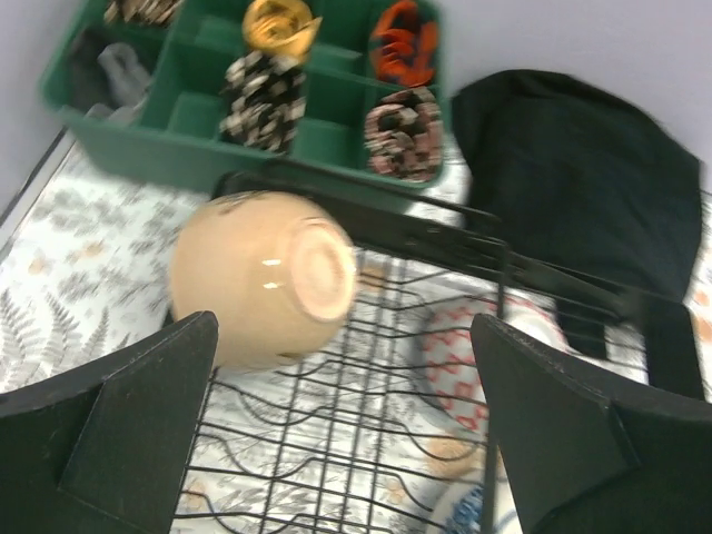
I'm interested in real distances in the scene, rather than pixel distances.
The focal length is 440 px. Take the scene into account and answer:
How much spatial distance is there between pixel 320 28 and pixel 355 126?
0.124 metres

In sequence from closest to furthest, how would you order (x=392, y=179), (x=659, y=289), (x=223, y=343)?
(x=223, y=343) → (x=392, y=179) → (x=659, y=289)

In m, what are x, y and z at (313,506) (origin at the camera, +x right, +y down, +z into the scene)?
(-0.024, 0.167, 0.307)

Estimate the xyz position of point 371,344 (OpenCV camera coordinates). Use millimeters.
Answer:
(20, 60, 359)

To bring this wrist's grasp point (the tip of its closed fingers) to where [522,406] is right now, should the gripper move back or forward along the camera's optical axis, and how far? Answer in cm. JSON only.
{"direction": "back", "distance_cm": 4.3}

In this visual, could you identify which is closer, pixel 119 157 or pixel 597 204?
pixel 119 157

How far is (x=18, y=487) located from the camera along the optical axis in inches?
2.48

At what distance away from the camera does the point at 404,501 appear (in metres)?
0.323

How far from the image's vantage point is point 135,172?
0.363 m

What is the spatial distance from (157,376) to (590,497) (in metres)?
0.095

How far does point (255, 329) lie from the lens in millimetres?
228

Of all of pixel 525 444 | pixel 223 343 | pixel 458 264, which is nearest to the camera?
pixel 525 444

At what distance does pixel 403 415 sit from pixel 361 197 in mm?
175

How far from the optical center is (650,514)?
0.211 feet

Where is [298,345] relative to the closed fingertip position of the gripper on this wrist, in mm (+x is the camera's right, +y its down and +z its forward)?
(-26, 24, 95)

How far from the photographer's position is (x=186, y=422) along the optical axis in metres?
0.124

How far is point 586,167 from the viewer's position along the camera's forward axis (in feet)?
1.464

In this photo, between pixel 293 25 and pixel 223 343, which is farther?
pixel 293 25

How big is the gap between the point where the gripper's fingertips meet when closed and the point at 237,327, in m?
0.095

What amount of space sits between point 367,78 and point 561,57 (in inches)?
8.45

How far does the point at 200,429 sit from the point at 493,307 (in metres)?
0.230

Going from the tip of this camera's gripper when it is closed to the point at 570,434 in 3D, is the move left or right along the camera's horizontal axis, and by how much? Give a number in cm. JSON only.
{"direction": "right", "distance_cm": 4.5}

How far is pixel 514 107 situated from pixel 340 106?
193 millimetres

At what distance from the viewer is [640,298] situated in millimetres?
370

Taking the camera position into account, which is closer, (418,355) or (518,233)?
(418,355)

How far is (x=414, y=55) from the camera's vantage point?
44.0 centimetres

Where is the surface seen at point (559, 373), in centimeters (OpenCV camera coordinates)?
(4.4, 2.1, 9.1)
